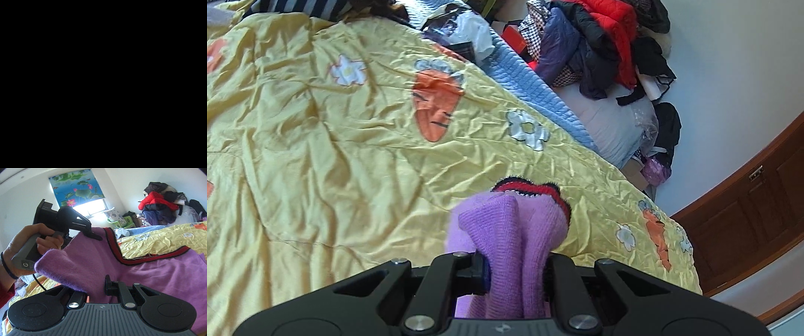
Need depth of the lotus-print blind at column 76, row 187 from the camera. [inches]
75.6 inches
Depth of the sweater at column 148, row 271 from the viewer, in inches?
10.1 inches
depth of the quilt at column 161, row 240
[inches]
16.3 inches
Ranking point column 142, row 237 and point column 125, row 200 by distance from the camera, which comes out farther?
point column 125, row 200
